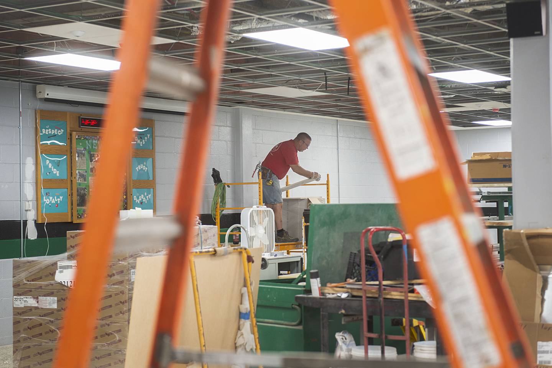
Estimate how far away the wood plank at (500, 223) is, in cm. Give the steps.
Edge pixels: (485, 224), (512, 223)
Actual size ≈ 25.2 cm
Apparent size = √((512 - 485)² + (224 - 223)²) = 27 px
Focal length ≈ 1250 px
Distance from the camera = focal length × actual size / apparent size = 1250 × 25.2 / 27 = 1166.7 cm
